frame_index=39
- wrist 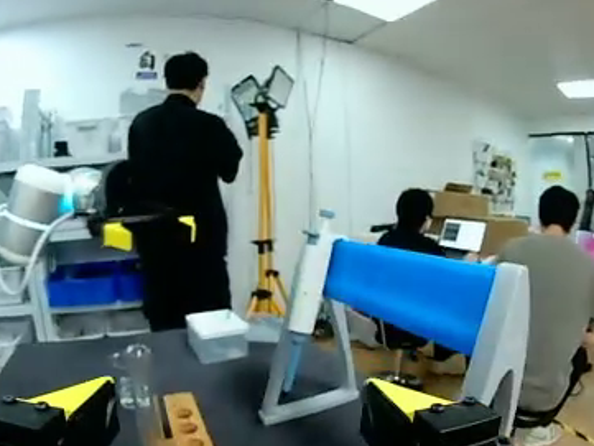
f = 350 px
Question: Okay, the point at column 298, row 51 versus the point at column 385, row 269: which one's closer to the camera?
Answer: the point at column 385, row 269

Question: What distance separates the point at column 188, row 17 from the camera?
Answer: 234 cm

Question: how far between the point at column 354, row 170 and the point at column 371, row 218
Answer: 47 cm

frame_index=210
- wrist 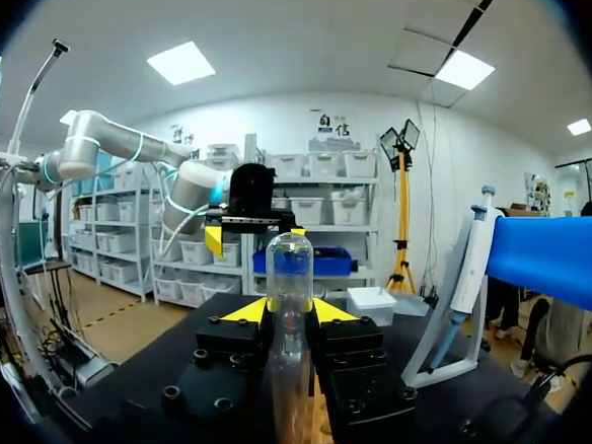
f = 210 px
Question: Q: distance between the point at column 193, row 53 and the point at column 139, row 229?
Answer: 210 cm

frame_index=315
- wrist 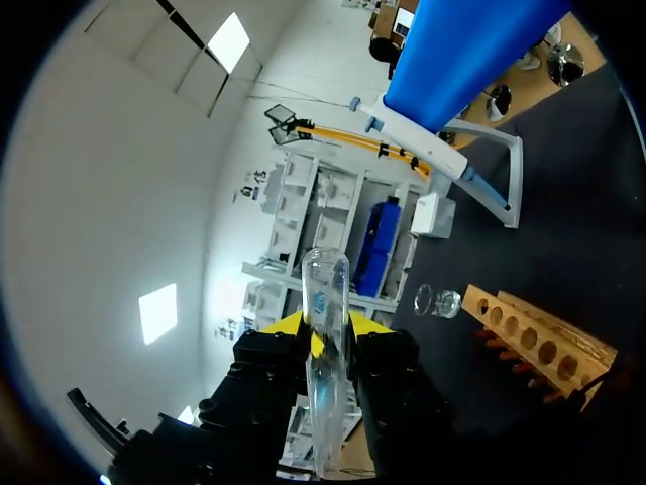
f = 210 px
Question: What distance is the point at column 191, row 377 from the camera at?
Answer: 238 cm

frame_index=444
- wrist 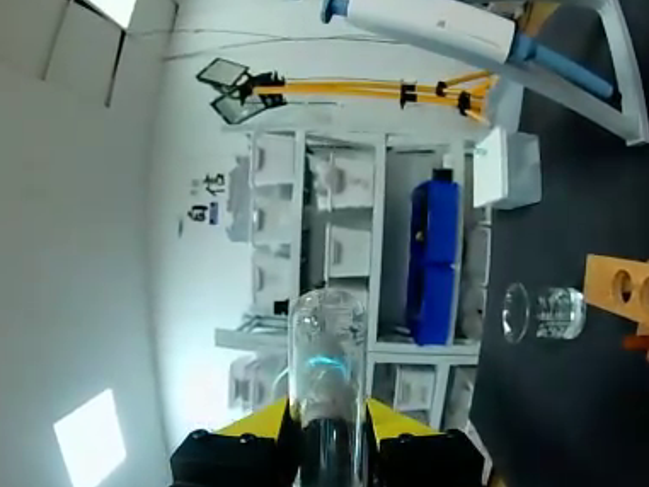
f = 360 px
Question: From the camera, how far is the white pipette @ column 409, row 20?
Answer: 18 cm

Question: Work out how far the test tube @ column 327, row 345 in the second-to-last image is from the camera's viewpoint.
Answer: 10 cm

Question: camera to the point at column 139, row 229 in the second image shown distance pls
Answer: 213 cm

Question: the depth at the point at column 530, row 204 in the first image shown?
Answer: 482 cm

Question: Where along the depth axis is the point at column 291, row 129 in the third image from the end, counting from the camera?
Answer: 237 cm

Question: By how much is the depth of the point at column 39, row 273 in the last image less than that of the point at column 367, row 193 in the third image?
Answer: 85 cm

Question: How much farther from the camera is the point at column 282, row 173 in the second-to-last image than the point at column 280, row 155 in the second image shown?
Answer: 45 cm

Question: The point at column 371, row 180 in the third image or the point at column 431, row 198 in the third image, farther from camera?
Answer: the point at column 371, row 180 in the third image

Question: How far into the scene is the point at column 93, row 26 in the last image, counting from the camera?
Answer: 158 cm

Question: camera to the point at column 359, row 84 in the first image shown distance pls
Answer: 311 cm

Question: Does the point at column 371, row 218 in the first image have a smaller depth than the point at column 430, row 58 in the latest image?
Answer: no

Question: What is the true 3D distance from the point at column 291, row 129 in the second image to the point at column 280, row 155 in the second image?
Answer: 66 cm

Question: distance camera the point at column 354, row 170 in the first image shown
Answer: 309 cm

